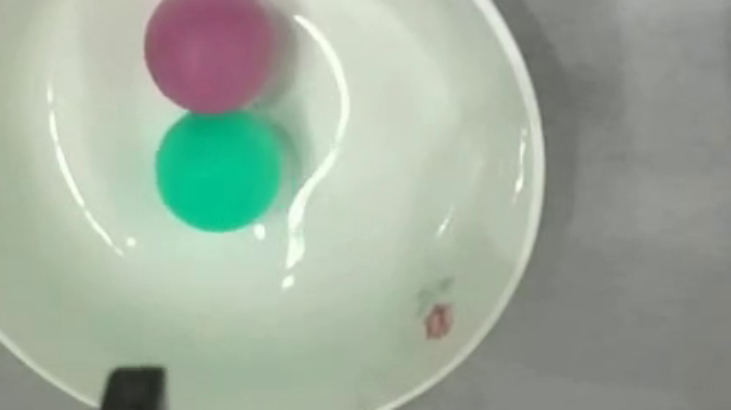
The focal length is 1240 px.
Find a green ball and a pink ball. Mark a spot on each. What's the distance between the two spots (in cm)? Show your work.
Green ball: pixel (217, 163), depth ~ 37.2 cm
Pink ball: pixel (209, 31), depth ~ 36.9 cm
Gap across the image ~ 3.9 cm
Depth gap = 37.2 - 36.9 = 0.3 cm
Distance = sqrt(gap across the image**2 + depth gap**2) = sqrt(3.9**2 + 0.3**2) = 3.9 cm
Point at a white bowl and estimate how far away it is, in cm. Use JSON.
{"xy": [307, 315], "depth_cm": 40.6}
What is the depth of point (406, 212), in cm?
39.8
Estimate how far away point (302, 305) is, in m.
0.41
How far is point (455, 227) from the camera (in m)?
0.38
